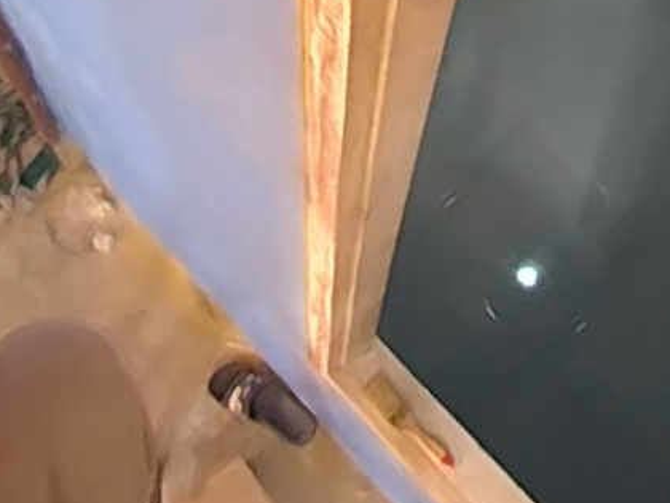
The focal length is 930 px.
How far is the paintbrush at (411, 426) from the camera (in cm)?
149.4
